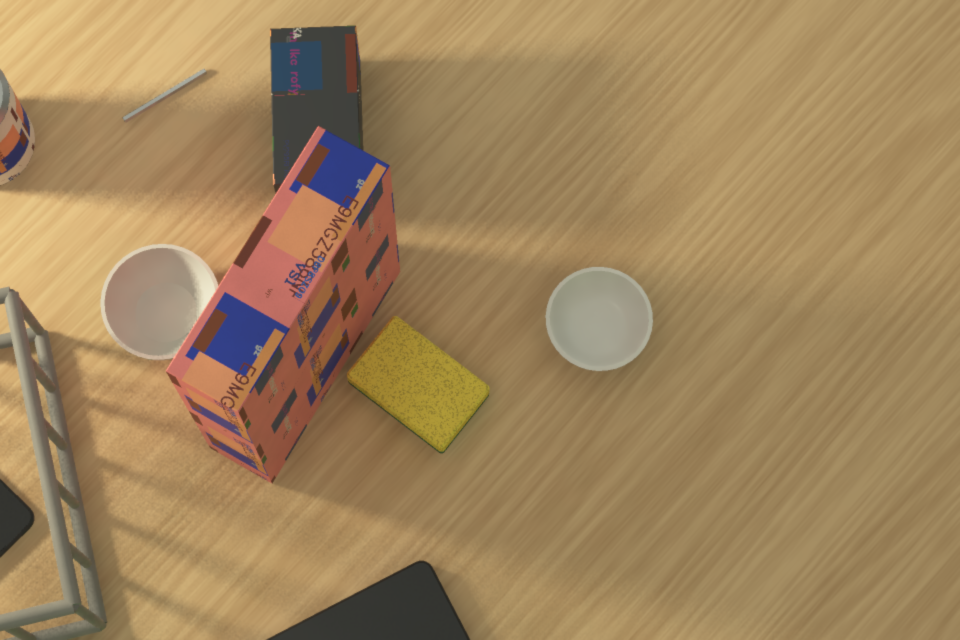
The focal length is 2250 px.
The picture puts the bowl located at <156, 299> at a depth of 1.71 m.
The box located at <313, 90> appears at a camera distance of 1.67 m.
From the viewpoint of this photo, the sponge located at <418, 384> is 1.67 m away.
From the lens, pixel <242, 273> is about 1.44 m away.
